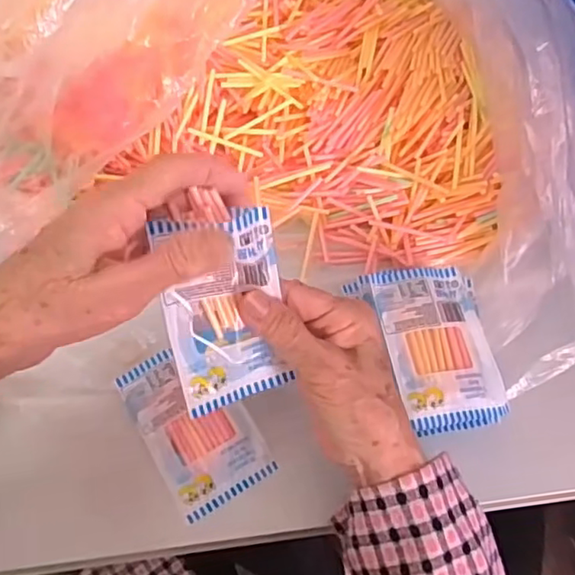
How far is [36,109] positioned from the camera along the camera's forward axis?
0.395 m

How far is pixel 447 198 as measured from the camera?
453 millimetres

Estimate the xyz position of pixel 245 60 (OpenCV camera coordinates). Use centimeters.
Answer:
(-3.3, -17.8, 47.0)

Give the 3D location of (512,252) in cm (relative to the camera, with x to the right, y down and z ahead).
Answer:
(15.9, -2.4, 42.2)

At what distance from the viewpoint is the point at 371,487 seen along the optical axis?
31.7 centimetres

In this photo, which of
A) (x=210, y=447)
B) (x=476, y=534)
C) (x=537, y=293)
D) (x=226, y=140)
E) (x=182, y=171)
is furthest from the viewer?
(x=226, y=140)

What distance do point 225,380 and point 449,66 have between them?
1.031 feet

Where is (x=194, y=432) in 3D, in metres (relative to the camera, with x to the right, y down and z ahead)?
(-0.060, 0.093, 0.383)

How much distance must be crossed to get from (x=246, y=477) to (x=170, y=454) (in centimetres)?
5.0

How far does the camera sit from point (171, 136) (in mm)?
470

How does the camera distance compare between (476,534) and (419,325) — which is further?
(419,325)

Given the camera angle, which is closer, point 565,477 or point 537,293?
point 537,293

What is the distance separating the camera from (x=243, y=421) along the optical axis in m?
0.388

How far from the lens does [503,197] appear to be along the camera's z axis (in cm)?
42.8

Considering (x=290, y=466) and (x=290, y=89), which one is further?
(x=290, y=89)

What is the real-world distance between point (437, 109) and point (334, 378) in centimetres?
25.8

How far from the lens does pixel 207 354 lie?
12.40 inches

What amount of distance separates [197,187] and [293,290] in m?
0.074

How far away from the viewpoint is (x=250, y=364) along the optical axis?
329 mm

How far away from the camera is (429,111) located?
0.458 metres

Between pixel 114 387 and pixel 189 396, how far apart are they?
0.346 ft

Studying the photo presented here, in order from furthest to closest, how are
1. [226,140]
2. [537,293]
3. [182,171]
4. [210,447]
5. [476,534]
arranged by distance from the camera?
[226,140] → [537,293] → [210,447] → [476,534] → [182,171]

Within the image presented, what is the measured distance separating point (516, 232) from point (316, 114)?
6.91 inches
